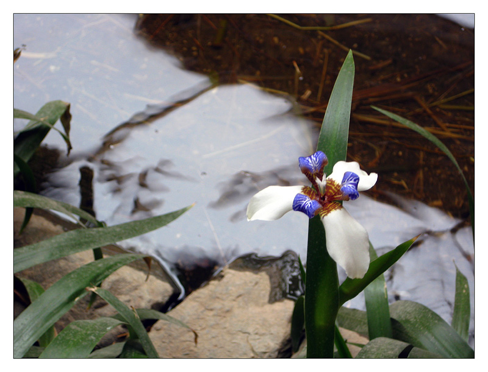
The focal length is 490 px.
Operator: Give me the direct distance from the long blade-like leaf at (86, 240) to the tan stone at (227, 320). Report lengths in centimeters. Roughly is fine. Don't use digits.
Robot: Eighteen centimetres
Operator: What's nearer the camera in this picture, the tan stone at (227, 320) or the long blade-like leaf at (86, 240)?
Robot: The long blade-like leaf
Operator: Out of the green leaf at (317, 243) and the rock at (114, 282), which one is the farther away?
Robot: The rock
